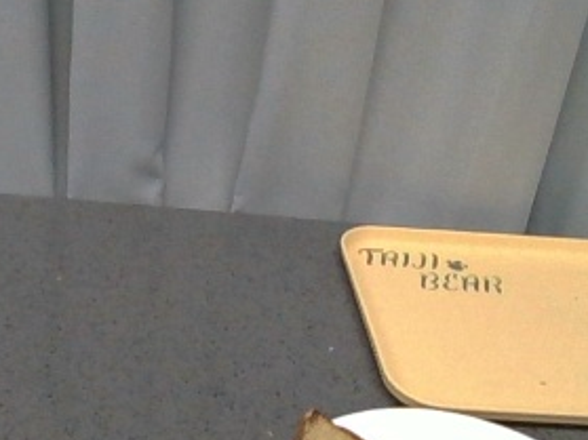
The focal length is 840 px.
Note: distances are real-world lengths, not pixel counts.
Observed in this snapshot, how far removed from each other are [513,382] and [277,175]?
0.259 meters

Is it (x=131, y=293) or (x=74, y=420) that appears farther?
(x=131, y=293)

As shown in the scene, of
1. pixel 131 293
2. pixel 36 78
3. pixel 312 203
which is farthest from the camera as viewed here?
pixel 312 203

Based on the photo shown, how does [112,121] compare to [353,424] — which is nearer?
[353,424]

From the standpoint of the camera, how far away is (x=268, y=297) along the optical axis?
2.071ft

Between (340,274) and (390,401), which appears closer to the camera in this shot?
(390,401)

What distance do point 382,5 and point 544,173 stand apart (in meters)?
0.219

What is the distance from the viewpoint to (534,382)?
0.588m

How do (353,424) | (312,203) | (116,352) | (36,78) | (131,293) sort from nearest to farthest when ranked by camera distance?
(353,424)
(116,352)
(131,293)
(36,78)
(312,203)

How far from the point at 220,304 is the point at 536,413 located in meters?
0.222

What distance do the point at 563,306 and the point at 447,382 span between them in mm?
162

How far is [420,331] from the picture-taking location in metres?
0.621

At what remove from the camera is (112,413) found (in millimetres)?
487

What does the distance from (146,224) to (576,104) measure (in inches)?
14.37

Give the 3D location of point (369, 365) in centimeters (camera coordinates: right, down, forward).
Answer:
(5.0, 9.8, 57.4)

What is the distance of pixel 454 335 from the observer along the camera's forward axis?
625mm

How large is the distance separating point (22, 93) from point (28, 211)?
0.101m

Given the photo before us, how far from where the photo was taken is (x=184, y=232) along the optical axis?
0.705 m

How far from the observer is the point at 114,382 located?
0.514 m

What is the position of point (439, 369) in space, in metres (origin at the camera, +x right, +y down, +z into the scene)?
(0.096, 0.101, 0.584)

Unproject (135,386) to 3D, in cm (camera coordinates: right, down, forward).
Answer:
(-9.8, 10.4, 51.3)

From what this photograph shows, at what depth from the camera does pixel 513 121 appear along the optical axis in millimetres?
720

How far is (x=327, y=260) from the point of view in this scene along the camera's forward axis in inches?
27.49
